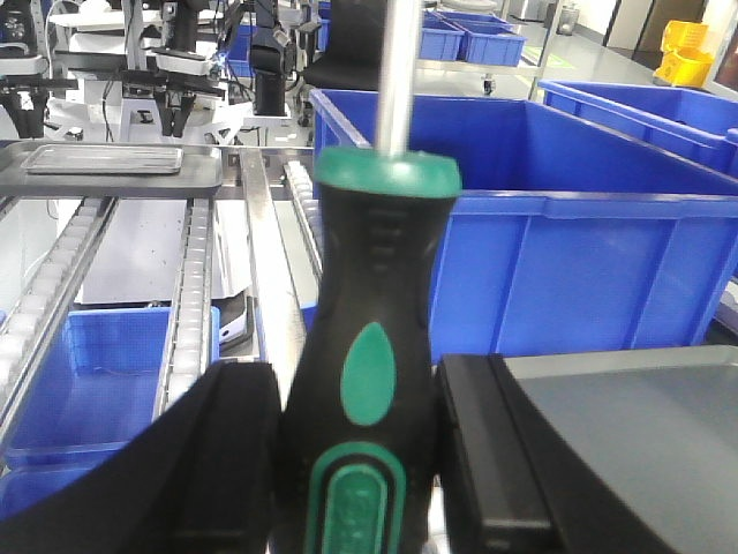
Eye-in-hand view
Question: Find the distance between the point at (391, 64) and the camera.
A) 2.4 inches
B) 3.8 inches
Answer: B

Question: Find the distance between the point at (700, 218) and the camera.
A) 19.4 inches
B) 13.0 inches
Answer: A

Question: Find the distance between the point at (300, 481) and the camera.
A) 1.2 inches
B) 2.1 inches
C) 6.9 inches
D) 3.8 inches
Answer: D

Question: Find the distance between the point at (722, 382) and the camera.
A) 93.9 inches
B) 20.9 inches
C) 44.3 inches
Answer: B

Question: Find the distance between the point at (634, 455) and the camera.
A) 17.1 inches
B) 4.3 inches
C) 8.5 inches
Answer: A

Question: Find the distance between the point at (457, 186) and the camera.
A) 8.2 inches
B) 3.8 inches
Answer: B

